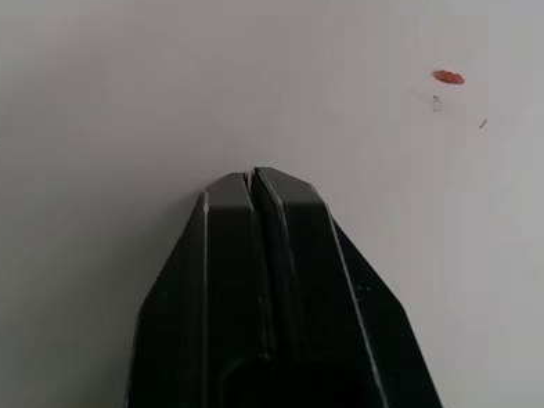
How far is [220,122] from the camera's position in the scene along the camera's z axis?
0.109 metres

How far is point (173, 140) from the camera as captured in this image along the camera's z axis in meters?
0.105

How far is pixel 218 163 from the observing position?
0.347 ft

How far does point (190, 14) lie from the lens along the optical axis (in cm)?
11.5

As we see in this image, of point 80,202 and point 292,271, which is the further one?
point 80,202

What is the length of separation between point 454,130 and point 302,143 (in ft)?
0.111

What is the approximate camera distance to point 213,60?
11.3cm

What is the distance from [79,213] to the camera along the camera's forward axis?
96mm

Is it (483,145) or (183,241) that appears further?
(483,145)

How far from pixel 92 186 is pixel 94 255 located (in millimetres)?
13

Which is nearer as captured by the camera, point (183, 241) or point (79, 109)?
point (183, 241)

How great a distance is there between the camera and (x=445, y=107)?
12.2 centimetres

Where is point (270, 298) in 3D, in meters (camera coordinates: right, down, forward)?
(0.000, 0.011, 0.066)

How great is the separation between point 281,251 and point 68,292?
0.042m

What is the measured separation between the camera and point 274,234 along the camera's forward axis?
0.239 ft

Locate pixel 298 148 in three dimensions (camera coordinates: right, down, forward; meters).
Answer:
(0.005, -0.011, 0.110)

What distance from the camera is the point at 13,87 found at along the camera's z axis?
3.98 inches

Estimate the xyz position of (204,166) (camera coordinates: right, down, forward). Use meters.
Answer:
(-0.013, -0.007, 0.105)

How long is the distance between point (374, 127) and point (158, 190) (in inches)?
1.83

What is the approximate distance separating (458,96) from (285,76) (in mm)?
39

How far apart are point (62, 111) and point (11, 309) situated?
38 millimetres
